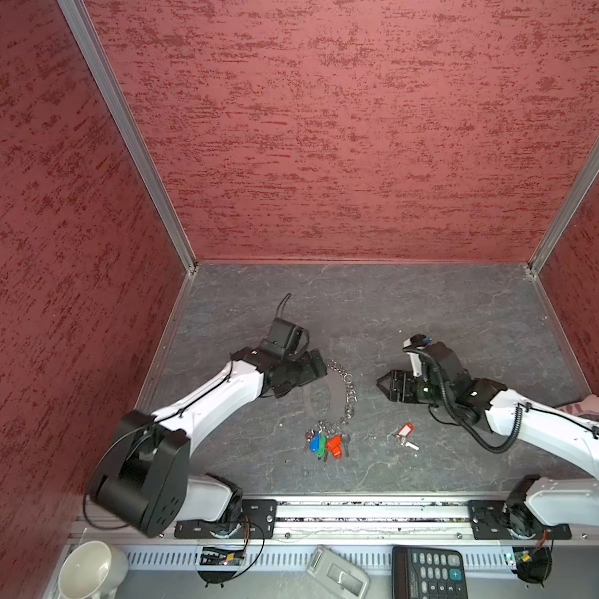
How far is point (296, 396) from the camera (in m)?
0.93
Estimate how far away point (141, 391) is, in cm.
98.5
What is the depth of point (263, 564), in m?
0.71
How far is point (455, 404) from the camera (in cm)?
64.3
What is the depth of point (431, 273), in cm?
121.6
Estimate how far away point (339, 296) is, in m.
1.15
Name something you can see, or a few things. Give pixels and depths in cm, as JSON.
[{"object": "red key tag with key", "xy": [407, 430], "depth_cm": 87.3}, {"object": "black desk calculator", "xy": [417, 572], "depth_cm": 67.5}, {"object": "grey plastic device", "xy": [344, 576], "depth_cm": 68.1}]
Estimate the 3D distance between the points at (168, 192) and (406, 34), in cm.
75.9
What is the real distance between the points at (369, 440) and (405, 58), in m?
0.87
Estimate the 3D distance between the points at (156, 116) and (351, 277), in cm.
69.4
